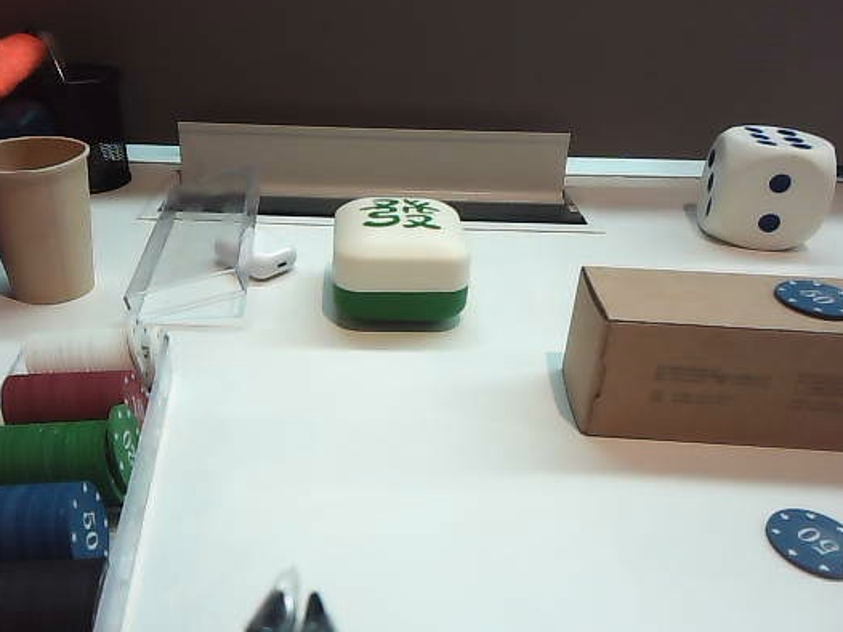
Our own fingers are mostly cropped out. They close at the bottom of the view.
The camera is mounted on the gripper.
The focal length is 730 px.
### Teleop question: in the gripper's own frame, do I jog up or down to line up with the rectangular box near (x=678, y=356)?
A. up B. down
B

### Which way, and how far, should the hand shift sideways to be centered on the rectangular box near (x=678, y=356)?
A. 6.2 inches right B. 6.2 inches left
A

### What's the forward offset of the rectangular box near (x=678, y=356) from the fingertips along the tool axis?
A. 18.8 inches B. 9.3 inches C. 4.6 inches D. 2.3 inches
B

